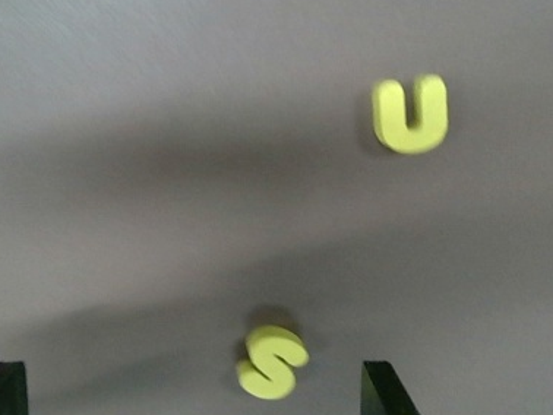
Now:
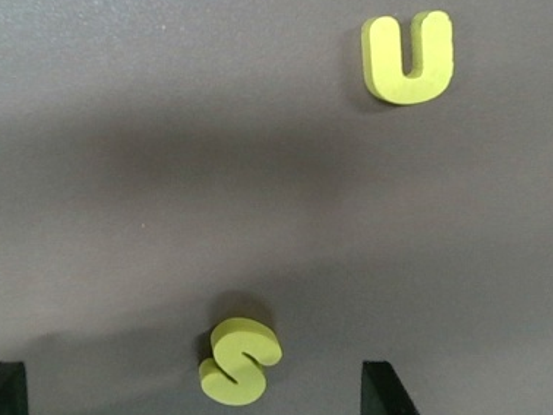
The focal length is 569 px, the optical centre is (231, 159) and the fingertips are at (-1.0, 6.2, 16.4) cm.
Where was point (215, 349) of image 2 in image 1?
[251, 352]
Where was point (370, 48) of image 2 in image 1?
[380, 108]
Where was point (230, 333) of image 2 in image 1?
[264, 339]
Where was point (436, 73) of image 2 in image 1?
[434, 129]
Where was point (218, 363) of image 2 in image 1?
[254, 363]
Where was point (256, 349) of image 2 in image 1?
[286, 353]
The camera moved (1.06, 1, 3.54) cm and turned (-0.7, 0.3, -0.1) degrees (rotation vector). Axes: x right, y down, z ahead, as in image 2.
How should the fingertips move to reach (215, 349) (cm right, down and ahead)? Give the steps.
In image 1: (251, 352)
Lens distortion: small
Corrected for the turn = (251, 352) rotated by (0.7, -0.3, 0.1) degrees = (248, 344)
Disparity in x = 248 - 215 = 33 px
Pixels from centre = 248 - 231 = 17 px
Depth = (focal length × move right - pixels from centre × move ahead) / disparity = (569 × 1.06 - 17 × 3.54) / 33 = (603.14 - 60.18) / 33 = 542.96 / 33 = 16.5 cm
Right of the camera = (x - centre x) × depth / focal length = (215 - 231) × 16.5 / 569 = -0.5 cm
Down from the camera = (y - centre y) × depth / focal length = (349 - 159) × 16.5 / 569 = 5.5 cm
From the fingertips = (right, down, depth) - fingertips = (-0.5, 5.5, 16.5) - (-1.0, 6.2, 16.4) = (0.5, -0.7, 0.1) cm
If I closed now, would that point be between the fingertips? yes
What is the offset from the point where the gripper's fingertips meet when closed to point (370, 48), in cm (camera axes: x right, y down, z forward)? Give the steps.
In image 1: (380, 108)
Lens distortion: small
Corrected for the turn = (380, 108) rotated by (0.7, -0.3, 0.1) degrees = (377, 101)
Disparity in y = 101 - 48 = 53 px
Pixels from centre = 101 - 159 = -58 px
Depth = (focal length × move down - pixels from centre × move ahead) / disparity = (569 × 1 - (-58) × 3.54) / 53 = (569 - (-205.32)) / 53 = 774.32 / 53 = 14.6 cm
Right of the camera = (x - centre x) × depth / focal length = (370 - 231) × 14.6 / 569 = 3.6 cm
Down from the camera = (y - centre y) × depth / focal length = (48 - 159) × 14.6 / 569 = -2.8 cm
From the fingertips = (right, down, depth) - fingertips = (3.6, -2.8, 14.6) - (-1.0, 6.2, 16.4) = (4.6, -9.0, -1.8) cm
If I closed now, would that point be between the fingertips? no
